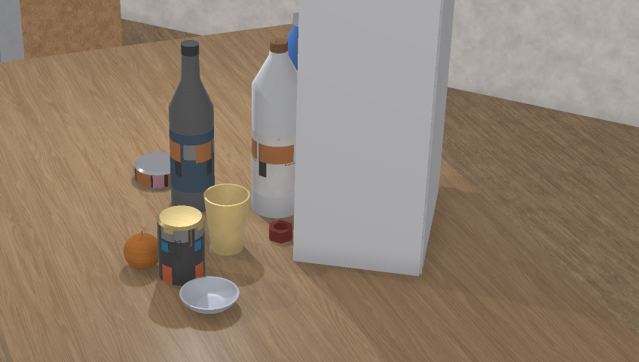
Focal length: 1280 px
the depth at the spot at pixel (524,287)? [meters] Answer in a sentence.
It's 2.04 metres away.
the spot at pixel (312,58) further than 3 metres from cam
No.
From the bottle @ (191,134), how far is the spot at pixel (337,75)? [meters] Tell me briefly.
About 0.34 metres, straight-line.
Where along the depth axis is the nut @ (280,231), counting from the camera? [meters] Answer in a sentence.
It's roughly 2.13 metres from the lens.
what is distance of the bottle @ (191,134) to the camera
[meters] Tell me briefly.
Roughly 2.14 metres from the viewpoint.
